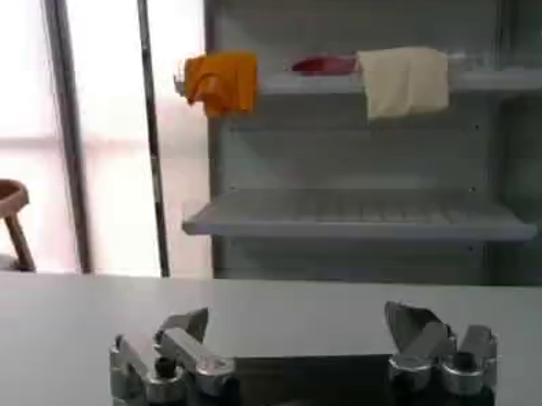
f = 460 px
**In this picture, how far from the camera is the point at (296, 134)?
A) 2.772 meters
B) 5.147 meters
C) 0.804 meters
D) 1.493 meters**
D)

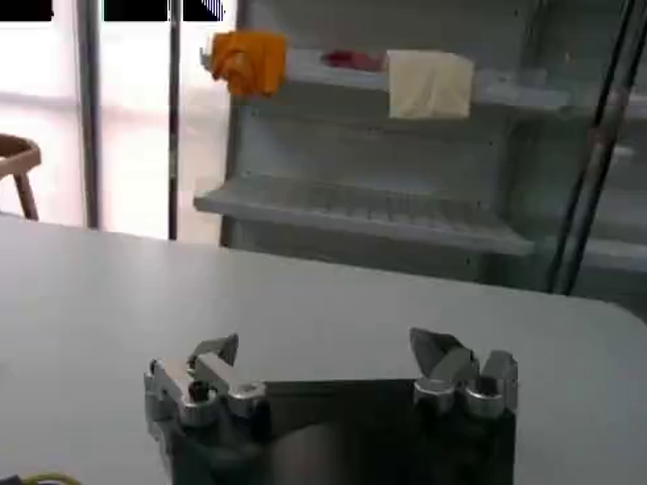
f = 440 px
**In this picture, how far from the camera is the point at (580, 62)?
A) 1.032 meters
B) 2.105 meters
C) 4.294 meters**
A)

